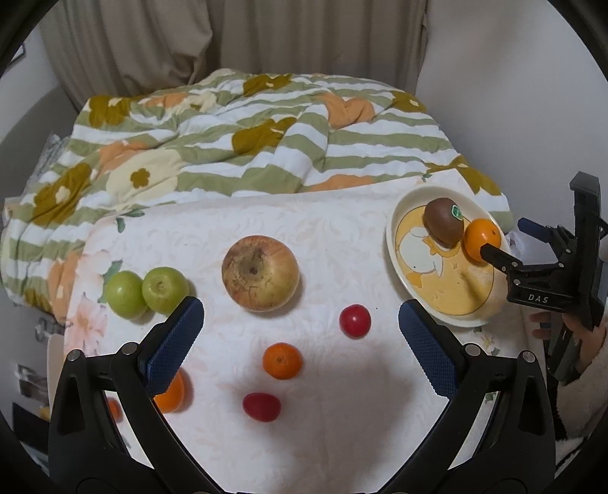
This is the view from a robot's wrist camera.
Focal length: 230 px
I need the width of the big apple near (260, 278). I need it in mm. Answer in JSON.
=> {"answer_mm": 70}
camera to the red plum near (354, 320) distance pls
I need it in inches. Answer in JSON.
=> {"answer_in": 8.1}
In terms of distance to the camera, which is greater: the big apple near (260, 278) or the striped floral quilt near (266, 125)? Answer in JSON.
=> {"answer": "striped floral quilt"}
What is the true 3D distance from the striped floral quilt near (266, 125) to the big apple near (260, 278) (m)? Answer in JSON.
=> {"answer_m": 0.615}
